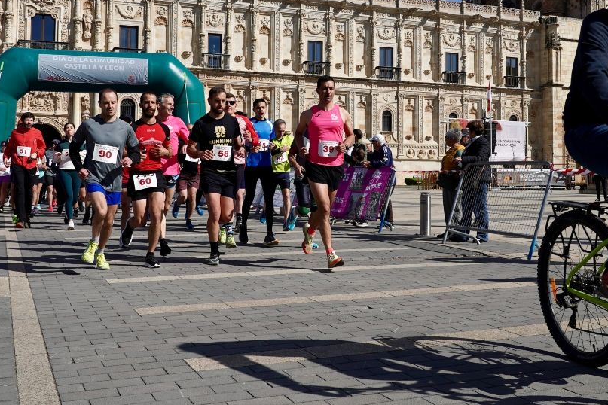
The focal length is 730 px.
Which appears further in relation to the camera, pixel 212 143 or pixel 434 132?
pixel 434 132

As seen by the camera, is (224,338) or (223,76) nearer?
(224,338)

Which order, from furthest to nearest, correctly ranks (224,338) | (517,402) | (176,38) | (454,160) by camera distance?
1. (176,38)
2. (454,160)
3. (224,338)
4. (517,402)

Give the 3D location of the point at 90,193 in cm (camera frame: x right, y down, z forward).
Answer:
(-230, -10, 798)

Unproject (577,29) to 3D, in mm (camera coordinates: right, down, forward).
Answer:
(20952, -13223, 53907)

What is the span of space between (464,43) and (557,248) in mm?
49886

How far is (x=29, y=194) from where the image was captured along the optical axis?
13752 millimetres

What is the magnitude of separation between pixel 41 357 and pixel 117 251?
18.3 ft

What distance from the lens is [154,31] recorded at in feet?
143

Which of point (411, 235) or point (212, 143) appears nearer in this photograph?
point (212, 143)

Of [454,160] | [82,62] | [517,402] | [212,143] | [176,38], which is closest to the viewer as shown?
[517,402]

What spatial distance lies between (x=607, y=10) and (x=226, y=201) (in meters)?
6.29

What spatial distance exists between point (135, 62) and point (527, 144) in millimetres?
38570

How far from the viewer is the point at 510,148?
4699 centimetres

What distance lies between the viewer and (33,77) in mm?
20915

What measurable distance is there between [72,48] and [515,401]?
42.4m

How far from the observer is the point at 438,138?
50.6 m

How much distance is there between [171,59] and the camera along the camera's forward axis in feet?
69.4

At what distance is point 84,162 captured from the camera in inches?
318

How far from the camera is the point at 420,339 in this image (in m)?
4.64

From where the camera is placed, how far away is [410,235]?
12.1 metres

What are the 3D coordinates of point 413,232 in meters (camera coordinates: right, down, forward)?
(1.92, 0.53, 12.64)

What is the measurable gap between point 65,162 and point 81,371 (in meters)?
10.9
